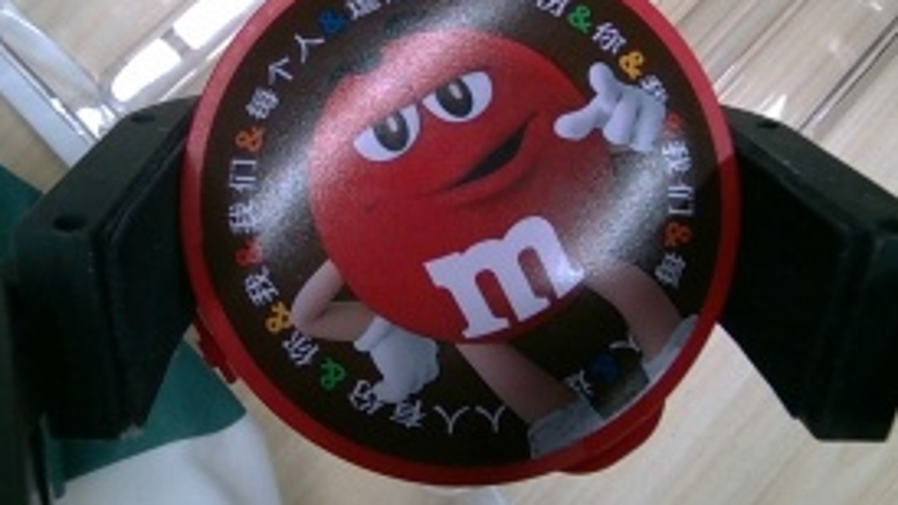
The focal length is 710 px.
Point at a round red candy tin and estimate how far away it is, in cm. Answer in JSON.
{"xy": [460, 175], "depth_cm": 7.4}
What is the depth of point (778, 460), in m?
0.241
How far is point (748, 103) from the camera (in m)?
0.258
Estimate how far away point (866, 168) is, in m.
0.260
